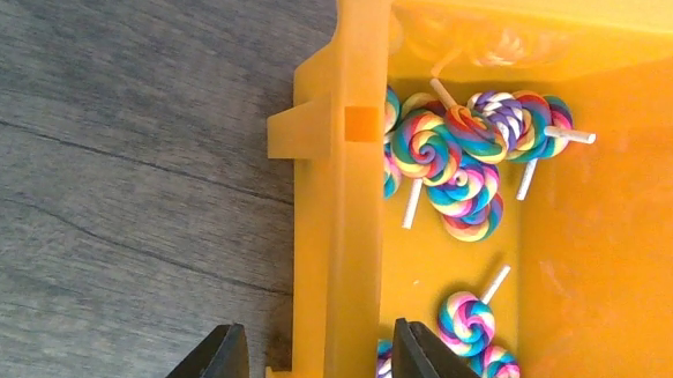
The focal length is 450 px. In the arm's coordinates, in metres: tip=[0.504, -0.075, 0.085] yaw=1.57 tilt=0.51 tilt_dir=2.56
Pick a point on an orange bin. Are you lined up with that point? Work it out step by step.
Orange bin: pixel (586, 306)
Where the gripper would land: (321, 349)
Gap right in the image: about 0.112 m
Gap up in the image: about -0.012 m, after correcting for the viewing angle (in raw pixels, the point is above the landing spot)
Image right, in the arm's axes = (cos(yaw), sin(yaw)) = (cos(1.57), sin(1.57)) = (0.001, 1.000)
Image up, in the arm's axes = (-sin(yaw), cos(yaw)) = (-1.000, 0.001)
Move = gap right * image right + gap up * image up = 0.112 * (0.001, 1.000) + (-0.012) * (-1.000, 0.001) = (0.012, 0.112) m
New position = tip + move = (0.504, -0.075) + (0.012, 0.112) = (0.516, 0.037) m
Length of the move = sqrt(0.012^2 + 0.112^2) = 0.113 m
Lined up (within 0.02 m)? 0.113 >= 0.02, so no
